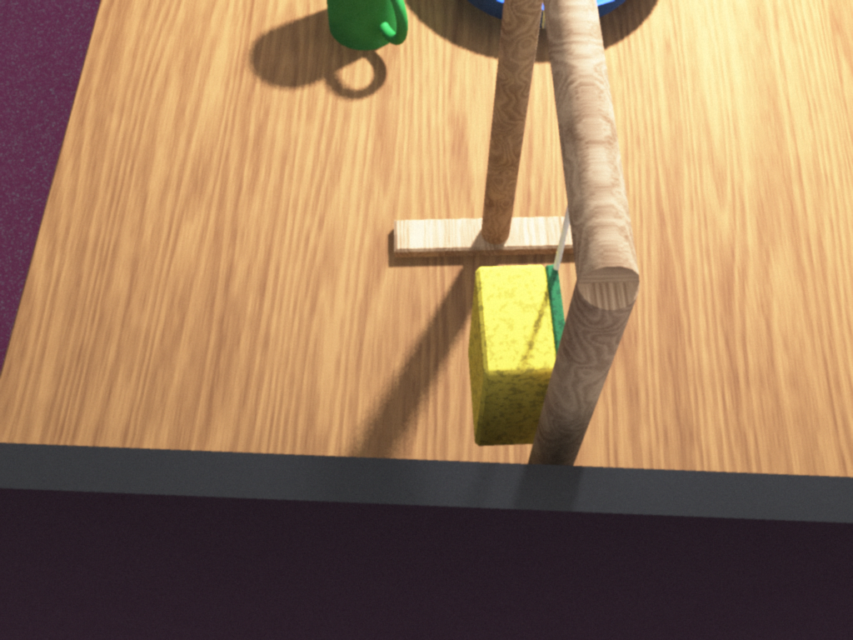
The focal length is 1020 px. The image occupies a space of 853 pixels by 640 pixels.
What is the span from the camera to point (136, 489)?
0.42 meters

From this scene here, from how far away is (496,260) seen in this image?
80.8cm

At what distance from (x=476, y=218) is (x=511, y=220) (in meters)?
0.04

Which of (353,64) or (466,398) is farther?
(353,64)

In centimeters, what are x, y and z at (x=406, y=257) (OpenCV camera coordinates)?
(-1.6, -5.0, 80.6)

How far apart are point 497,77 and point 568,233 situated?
0.636 ft

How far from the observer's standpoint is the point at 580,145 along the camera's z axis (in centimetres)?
38.9

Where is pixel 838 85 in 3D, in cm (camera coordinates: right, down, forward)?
(36.3, -20.7, 89.9)

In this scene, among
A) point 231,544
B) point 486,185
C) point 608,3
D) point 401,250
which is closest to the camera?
point 231,544

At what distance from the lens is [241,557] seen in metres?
0.50

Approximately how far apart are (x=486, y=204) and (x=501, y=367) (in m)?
0.32

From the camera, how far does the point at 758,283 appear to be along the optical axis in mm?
800

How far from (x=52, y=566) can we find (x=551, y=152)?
1.713ft

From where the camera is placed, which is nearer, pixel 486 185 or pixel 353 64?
pixel 486 185

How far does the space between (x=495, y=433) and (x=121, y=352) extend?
0.36 metres

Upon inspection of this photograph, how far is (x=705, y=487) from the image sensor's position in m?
0.42

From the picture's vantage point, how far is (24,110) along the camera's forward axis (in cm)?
188.6

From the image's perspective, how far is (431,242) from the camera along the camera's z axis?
801 millimetres

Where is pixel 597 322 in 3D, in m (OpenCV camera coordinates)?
(0.063, 0.001, 0.374)

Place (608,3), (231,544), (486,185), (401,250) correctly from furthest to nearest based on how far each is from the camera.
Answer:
1. (608,3)
2. (401,250)
3. (486,185)
4. (231,544)

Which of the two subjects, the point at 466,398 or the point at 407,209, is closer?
the point at 466,398

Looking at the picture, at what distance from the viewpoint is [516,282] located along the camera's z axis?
0.49m

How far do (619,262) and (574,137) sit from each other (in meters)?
0.06
